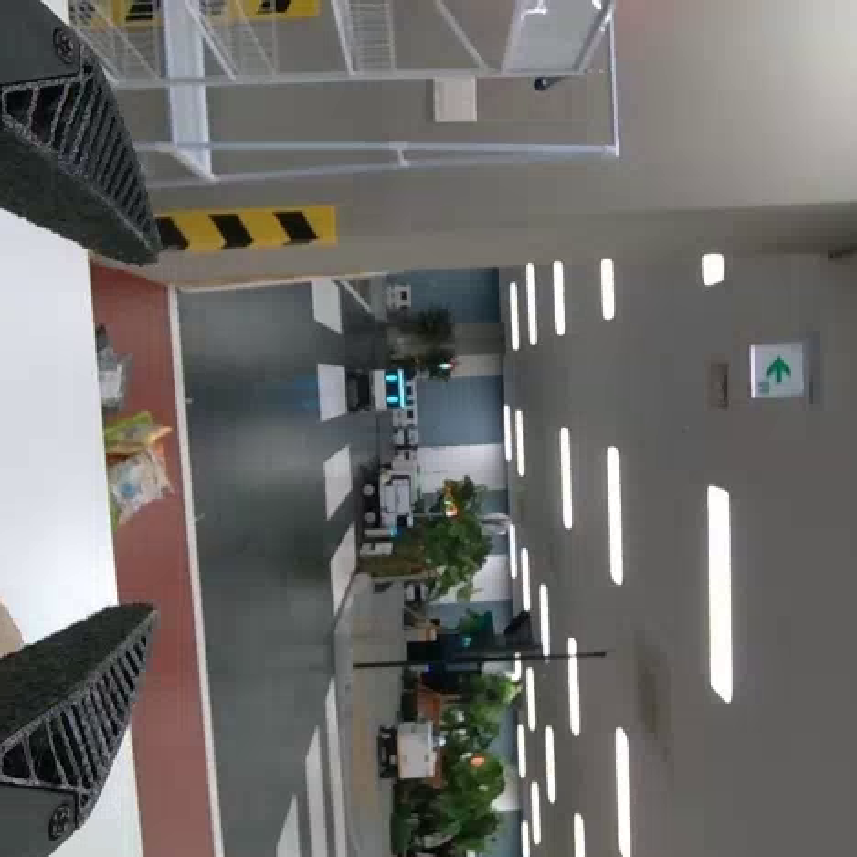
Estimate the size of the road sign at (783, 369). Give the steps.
True size ≈ 22.5 cm
Endpoints: (752, 371), (805, 369)
Apparent size = sqrt((805 - 752)^2 + (371 - 369)^2) = 53 px
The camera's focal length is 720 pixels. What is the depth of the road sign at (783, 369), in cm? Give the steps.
Depth = focal length * true size / apparent size = 720 * 22.5 / 53 = 305.7 cm
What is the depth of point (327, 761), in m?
5.847
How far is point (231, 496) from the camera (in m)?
3.685
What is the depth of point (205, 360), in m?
3.389
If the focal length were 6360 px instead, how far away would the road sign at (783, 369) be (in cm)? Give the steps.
Depth = focal length * true size / apparent size = 6360 * 22.5 / 53 = 2700.0 cm
